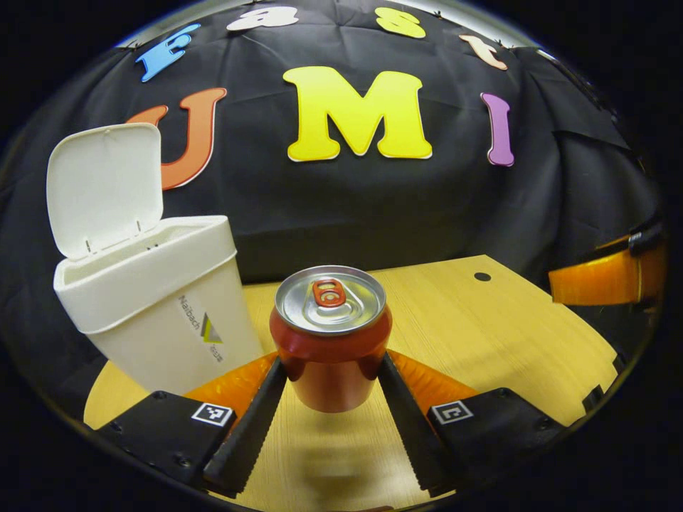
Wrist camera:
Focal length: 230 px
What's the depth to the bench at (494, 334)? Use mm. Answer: About 347 mm.
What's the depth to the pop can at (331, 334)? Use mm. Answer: About 91 mm.
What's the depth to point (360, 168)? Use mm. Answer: About 472 mm.
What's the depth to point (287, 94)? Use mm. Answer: About 379 mm.
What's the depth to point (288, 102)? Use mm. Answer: About 386 mm.
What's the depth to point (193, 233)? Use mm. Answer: About 167 mm.
